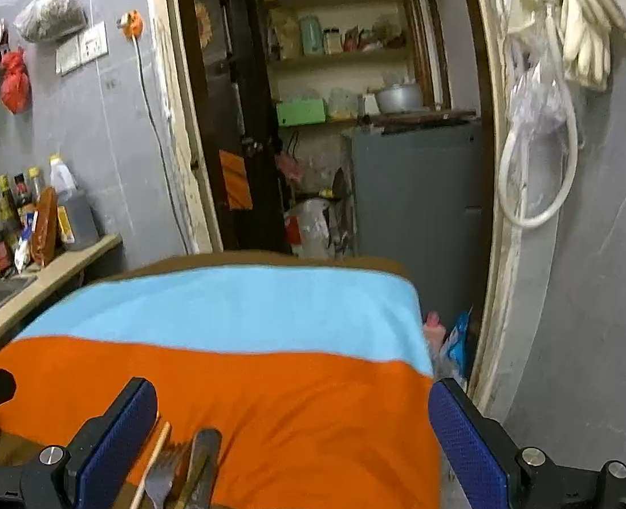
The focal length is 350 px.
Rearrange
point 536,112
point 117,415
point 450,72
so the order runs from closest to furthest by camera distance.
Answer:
1. point 117,415
2. point 536,112
3. point 450,72

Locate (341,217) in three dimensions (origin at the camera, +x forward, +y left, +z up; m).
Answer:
(1.748, -0.144, 0.187)

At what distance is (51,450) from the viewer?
0.058 m

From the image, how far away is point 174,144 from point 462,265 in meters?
0.979

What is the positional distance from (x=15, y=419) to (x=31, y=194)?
80.4 centimetres

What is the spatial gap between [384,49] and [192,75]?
4.497ft

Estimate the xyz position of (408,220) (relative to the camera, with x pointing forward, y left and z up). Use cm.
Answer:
(109.3, -30.5, 11.1)

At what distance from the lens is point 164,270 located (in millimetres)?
493

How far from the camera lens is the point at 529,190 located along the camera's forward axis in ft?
2.097

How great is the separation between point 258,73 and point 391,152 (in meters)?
0.816

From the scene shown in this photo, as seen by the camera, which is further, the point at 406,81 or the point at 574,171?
the point at 406,81

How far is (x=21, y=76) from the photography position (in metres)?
0.599

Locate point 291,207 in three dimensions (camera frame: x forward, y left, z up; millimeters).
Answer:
(1776, 110, 237)

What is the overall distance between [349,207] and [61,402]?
140.2 centimetres

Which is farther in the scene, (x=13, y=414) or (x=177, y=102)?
(x=177, y=102)

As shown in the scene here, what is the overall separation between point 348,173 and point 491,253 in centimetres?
56.3

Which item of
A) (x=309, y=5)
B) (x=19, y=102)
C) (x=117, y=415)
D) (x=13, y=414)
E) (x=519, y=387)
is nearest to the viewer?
(x=117, y=415)

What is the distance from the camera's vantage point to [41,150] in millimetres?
725

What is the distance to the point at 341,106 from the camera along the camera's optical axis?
1823 millimetres

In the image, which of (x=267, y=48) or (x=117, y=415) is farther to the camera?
(x=267, y=48)

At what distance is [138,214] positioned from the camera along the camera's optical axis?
0.781m

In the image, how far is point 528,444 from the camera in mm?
719

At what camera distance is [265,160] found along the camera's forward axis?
5.002 feet
